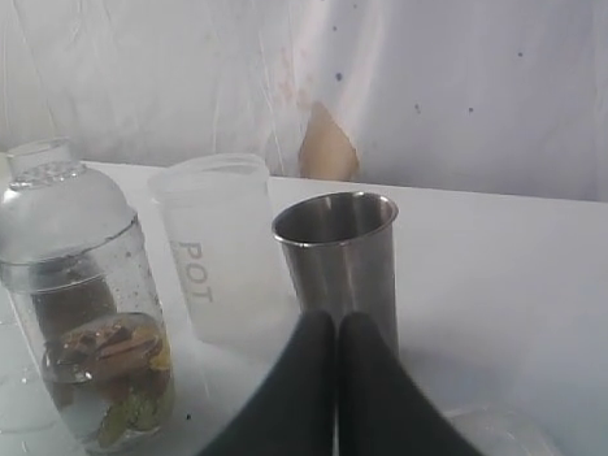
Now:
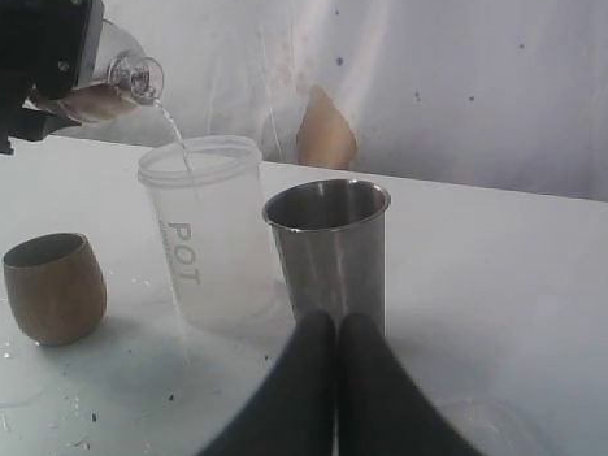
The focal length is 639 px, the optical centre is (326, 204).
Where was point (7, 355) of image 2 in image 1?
[24, 380]
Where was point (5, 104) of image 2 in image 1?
moved
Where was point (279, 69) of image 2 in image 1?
[282, 85]
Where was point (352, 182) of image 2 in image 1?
[359, 194]
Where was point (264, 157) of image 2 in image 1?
[271, 173]
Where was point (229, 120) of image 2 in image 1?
[234, 137]
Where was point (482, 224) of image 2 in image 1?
[490, 231]
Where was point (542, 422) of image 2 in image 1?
[558, 428]
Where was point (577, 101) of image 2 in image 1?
[579, 106]
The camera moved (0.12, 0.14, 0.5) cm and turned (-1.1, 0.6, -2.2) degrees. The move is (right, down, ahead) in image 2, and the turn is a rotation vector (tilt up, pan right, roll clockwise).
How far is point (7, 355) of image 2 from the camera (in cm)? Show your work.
Match in image 1: (24, 380)
Lens distortion: small
Without the rotation = (24, 380) rotated by (1.1, -0.6, 2.2) degrees = (11, 356)
Shift in x = 11 - 7 = 4 px, too small to triangulate
Depth by eye ≈ 53.5 cm
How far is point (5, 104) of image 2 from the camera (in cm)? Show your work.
Match in image 1: it moved, so can't triangulate
Depth by eye ≈ 39.2 cm
